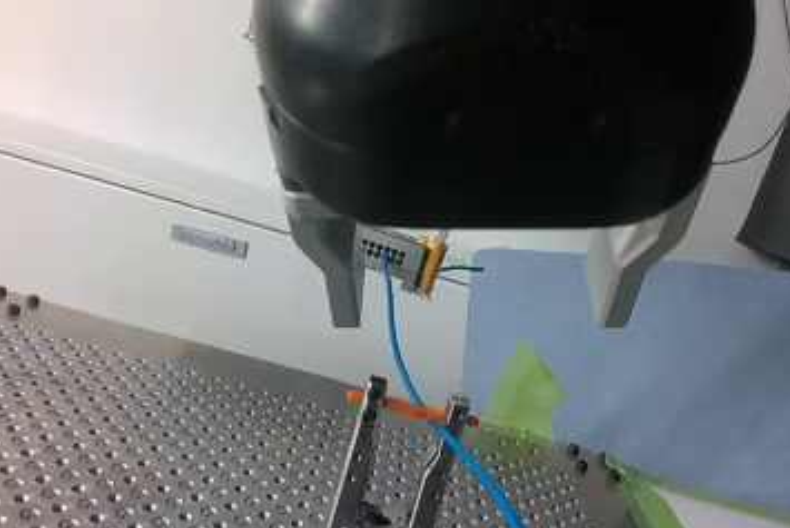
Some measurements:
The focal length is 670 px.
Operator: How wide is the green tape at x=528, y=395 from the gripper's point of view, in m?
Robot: 0.066 metres
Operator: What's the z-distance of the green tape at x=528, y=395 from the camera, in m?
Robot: 0.641 metres
